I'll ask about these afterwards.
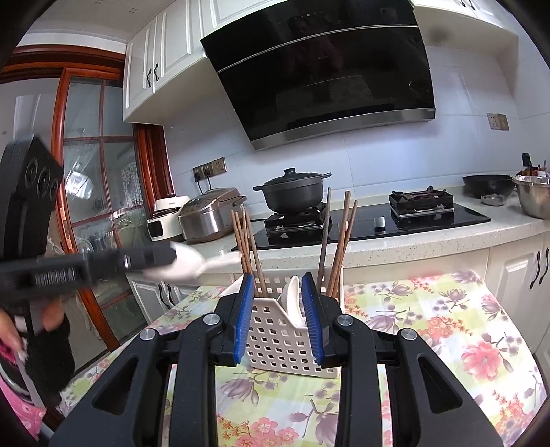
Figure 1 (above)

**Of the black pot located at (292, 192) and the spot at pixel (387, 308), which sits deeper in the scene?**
The black pot located at (292, 192).

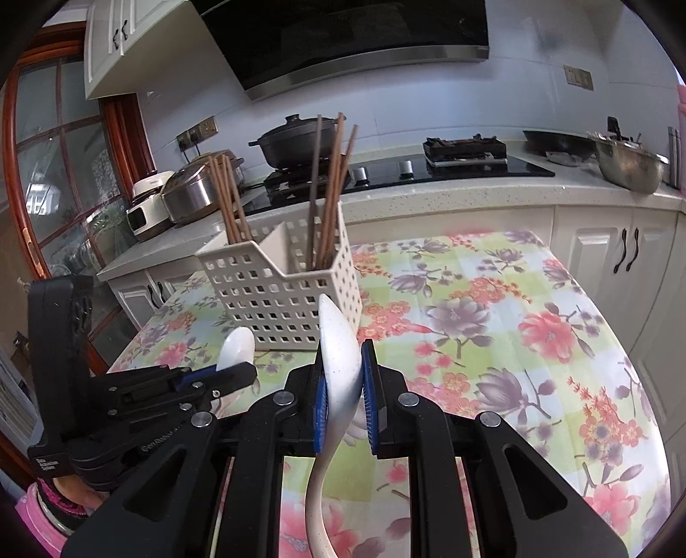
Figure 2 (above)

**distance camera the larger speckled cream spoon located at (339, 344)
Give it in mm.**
About 106 mm.

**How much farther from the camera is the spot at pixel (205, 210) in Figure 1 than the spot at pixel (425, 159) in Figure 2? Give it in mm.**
147 mm.

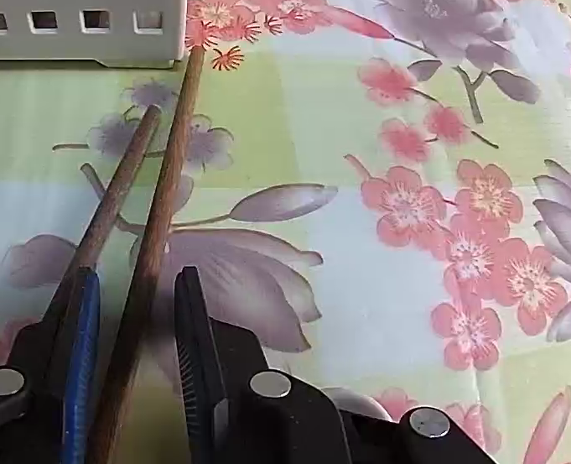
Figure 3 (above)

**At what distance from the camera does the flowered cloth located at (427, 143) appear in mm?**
About 178 mm.

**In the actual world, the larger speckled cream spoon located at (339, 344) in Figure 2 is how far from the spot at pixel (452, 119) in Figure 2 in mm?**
About 1038 mm.

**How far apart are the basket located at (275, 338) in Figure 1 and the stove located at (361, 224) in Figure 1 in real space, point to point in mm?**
About 495 mm.

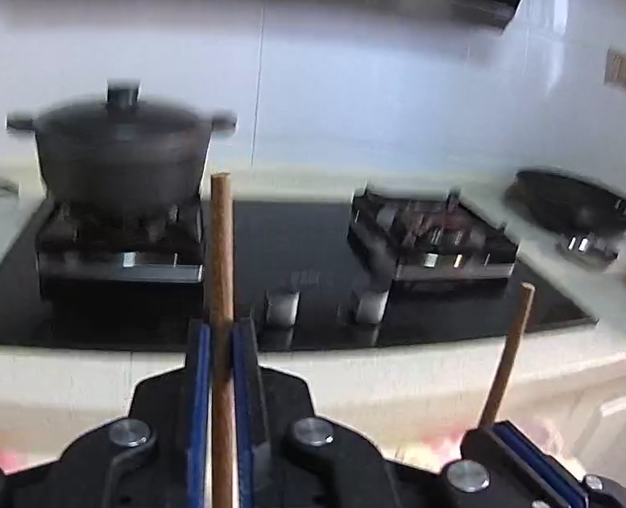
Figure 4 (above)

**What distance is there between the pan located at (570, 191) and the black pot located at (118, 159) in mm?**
About 918 mm.

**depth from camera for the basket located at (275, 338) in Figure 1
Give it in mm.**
About 247 mm.

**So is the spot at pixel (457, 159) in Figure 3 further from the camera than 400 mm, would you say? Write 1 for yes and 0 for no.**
0

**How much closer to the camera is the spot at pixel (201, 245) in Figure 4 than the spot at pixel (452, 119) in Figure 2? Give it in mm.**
202 mm.

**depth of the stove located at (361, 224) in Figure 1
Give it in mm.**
About 633 mm.

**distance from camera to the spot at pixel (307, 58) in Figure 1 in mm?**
About 645 mm.

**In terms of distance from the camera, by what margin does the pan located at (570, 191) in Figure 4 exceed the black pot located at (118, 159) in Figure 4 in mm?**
About 474 mm.

